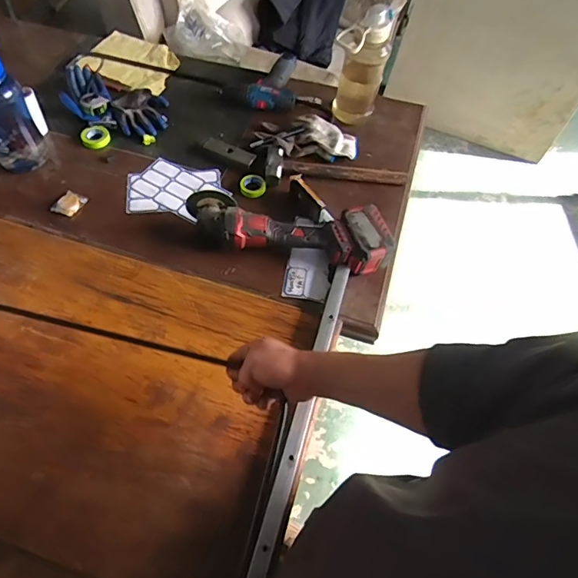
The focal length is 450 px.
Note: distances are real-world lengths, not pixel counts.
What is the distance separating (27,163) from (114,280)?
403 millimetres

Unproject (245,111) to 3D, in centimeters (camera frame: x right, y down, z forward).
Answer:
(-11.5, -44.6, 115.8)

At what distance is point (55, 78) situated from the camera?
1278 millimetres

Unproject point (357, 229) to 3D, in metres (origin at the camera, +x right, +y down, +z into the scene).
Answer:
(0.123, -0.110, 0.876)

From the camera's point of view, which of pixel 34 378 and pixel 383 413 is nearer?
pixel 383 413

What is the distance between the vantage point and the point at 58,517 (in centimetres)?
60.6

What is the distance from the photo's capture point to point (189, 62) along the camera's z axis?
1.339m

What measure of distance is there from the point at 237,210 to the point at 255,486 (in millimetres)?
492

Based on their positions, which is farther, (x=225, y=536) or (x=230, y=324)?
(x=230, y=324)

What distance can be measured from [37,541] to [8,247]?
566 mm

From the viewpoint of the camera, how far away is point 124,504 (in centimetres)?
63.6

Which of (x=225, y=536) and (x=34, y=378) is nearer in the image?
(x=225, y=536)

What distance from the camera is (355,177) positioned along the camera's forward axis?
1038 mm

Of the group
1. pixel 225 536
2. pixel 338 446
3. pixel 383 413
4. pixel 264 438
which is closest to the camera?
pixel 383 413

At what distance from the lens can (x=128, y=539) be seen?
0.606 m

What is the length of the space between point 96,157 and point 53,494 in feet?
2.437

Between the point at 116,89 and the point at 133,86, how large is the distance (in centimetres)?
4.6

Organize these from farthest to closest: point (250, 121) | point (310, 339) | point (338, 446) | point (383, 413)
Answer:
point (338, 446) > point (250, 121) > point (310, 339) > point (383, 413)

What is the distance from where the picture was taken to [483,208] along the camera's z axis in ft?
6.981

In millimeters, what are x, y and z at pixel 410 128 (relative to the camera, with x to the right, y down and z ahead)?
(282, -378, 1135)

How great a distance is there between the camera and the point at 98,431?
69.2 centimetres

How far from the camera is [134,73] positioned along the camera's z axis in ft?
4.013

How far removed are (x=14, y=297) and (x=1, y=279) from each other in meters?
0.058
